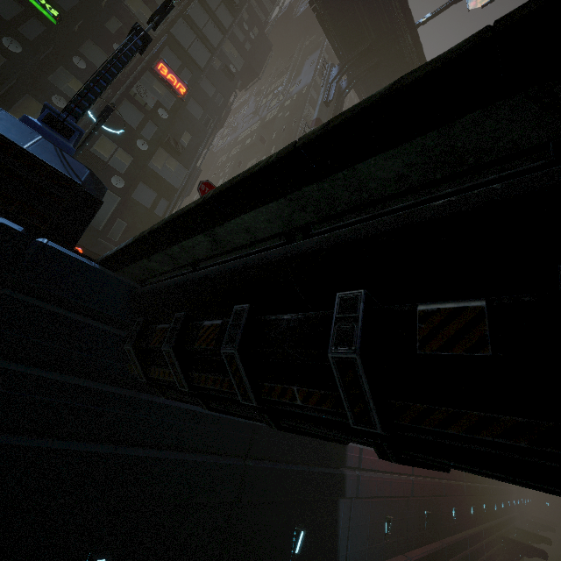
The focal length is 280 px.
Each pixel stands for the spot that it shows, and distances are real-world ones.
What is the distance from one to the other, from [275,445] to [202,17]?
29.2 meters

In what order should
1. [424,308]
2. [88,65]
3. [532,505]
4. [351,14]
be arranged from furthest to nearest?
[532,505] → [351,14] → [88,65] → [424,308]

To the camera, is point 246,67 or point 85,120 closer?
point 85,120

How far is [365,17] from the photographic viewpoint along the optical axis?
21234mm

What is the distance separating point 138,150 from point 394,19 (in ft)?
69.4

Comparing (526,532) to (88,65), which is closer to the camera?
(88,65)

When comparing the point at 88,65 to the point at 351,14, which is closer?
the point at 88,65

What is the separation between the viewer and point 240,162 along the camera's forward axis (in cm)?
3741

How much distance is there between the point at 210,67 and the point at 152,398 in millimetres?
27152

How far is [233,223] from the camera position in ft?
11.0

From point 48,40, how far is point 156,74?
5.56 m

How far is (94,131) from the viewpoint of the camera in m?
9.98

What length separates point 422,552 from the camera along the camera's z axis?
46.7 feet

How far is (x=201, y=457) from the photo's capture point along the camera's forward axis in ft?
20.1

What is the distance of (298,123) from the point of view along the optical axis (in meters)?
29.5

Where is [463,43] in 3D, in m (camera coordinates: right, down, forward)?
(0.96, -1.25, 1.47)

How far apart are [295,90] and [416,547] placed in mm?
42469

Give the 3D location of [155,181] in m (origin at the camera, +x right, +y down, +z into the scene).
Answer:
(-8.17, -6.45, 18.34)

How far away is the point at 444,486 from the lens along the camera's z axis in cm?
1806

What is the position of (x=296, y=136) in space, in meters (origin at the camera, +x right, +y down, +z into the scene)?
(1.63, -14.52, 28.25)

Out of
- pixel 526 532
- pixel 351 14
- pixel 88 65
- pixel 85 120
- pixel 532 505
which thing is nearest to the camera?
pixel 85 120

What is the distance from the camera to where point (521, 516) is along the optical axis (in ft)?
143

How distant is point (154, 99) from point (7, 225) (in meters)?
16.7
